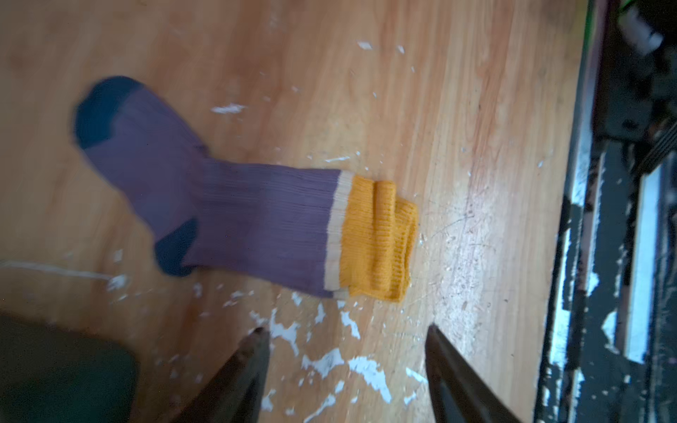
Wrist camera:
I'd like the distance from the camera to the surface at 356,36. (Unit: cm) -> 22.2 centimeters from the camera.
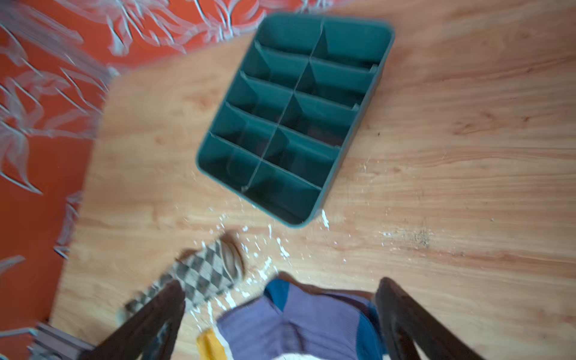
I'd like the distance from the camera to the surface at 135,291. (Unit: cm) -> 45.8 centimeters from the camera.
